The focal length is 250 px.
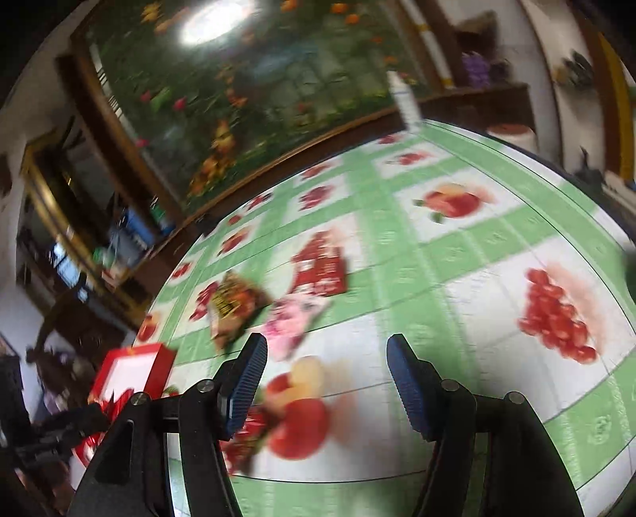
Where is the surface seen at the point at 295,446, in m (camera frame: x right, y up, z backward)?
(-0.022, -0.127, -0.148)

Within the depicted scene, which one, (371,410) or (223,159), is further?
(223,159)

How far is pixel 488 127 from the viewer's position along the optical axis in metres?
0.96

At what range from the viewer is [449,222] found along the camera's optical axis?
0.787 feet

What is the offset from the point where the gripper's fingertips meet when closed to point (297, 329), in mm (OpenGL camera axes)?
(-25, -14, -86)

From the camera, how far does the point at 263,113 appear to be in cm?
111.9

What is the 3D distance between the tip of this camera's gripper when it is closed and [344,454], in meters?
0.08

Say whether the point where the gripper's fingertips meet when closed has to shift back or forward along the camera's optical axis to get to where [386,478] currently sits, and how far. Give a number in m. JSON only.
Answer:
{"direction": "back", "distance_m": 0.023}

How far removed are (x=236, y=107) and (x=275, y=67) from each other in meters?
0.32

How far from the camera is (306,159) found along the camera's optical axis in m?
1.23

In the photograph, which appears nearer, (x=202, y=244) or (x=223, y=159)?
(x=202, y=244)

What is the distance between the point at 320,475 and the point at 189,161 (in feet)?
5.31

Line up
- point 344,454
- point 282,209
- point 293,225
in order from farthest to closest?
point 282,209
point 293,225
point 344,454

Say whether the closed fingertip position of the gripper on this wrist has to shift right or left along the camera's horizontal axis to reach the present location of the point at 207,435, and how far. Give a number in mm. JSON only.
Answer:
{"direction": "left", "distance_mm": 33}

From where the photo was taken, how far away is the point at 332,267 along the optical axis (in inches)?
9.87

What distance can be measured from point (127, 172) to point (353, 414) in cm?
199.5

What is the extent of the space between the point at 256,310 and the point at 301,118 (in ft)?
4.13

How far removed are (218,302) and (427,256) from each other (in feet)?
0.76

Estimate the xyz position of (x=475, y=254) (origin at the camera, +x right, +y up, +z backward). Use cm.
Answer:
(13.8, 1.8, -19.4)

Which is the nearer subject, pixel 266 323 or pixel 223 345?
pixel 266 323

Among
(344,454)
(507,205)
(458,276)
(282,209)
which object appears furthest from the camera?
(282,209)

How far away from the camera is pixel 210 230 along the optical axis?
0.71 m

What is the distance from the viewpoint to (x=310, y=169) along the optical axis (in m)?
0.65

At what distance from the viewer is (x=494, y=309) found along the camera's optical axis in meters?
0.15

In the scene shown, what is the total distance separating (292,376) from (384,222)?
211 mm

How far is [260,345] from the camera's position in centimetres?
10.4

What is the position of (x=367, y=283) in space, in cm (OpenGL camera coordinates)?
(4.1, -0.9, -23.7)
